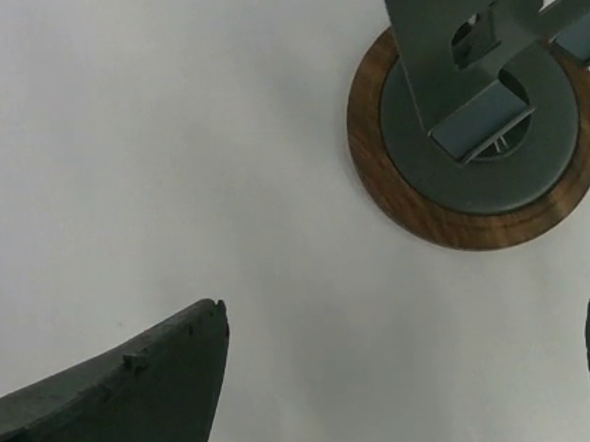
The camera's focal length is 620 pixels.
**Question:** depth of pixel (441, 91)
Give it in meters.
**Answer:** 0.150 meters

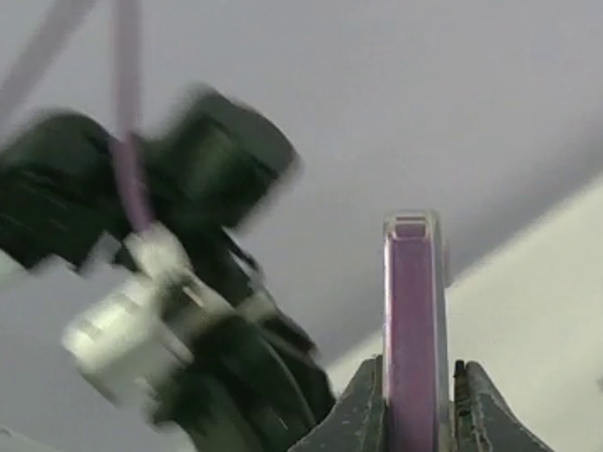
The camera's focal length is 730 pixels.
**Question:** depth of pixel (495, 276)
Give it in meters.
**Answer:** 0.866 meters

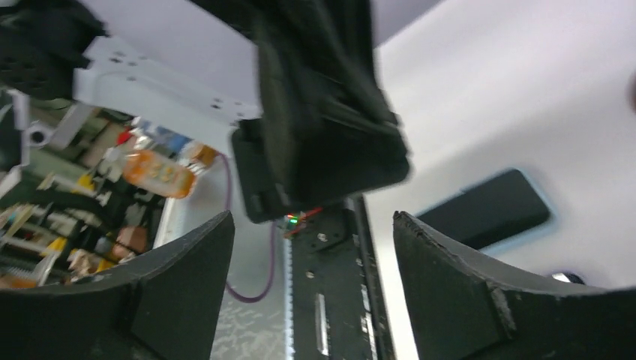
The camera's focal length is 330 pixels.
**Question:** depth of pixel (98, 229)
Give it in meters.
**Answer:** 2.503 meters

